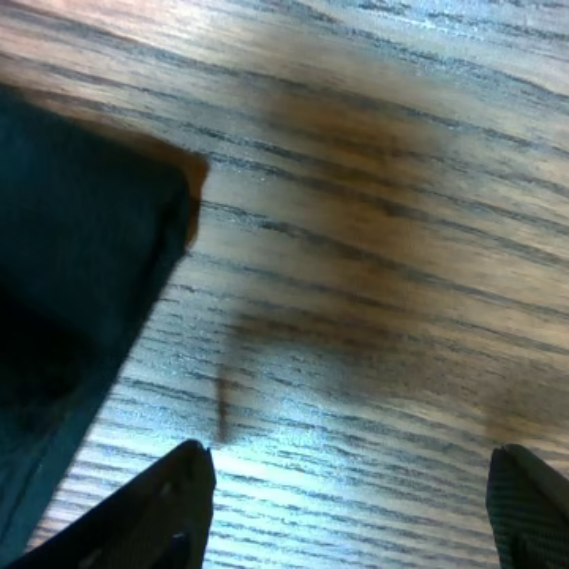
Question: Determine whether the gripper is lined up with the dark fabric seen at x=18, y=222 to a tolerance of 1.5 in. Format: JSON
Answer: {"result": false}

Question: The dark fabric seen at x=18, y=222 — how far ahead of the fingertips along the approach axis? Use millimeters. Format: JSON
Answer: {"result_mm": 12}

